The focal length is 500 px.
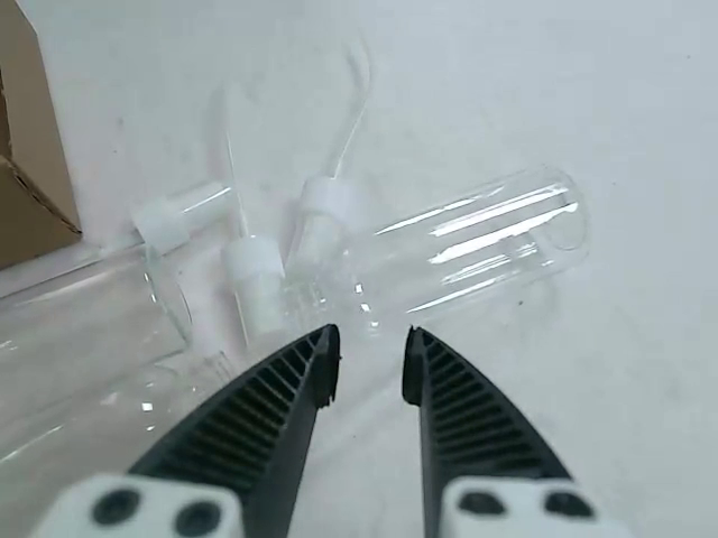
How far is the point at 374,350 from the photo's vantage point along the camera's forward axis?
7.89 inches

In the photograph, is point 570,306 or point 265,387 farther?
point 570,306

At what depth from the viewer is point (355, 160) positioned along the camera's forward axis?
0.787 feet

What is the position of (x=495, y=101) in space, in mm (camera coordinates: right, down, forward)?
(65, -85, 257)

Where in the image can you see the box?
(27, 167)

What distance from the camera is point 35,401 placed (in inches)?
7.55

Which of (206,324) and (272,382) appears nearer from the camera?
(272,382)

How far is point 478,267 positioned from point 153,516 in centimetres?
16.8

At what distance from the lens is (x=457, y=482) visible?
7.8 cm

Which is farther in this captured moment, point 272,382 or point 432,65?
point 432,65

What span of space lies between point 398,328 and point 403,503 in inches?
2.51

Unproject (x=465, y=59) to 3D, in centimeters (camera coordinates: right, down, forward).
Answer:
(5.2, -11.2, 27.0)

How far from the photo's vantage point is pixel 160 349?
0.655ft

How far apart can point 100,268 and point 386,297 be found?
12.2 cm

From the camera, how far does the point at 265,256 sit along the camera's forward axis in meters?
0.199

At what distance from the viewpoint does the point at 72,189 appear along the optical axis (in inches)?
9.16

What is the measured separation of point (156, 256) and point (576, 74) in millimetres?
226

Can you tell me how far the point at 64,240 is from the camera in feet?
0.718
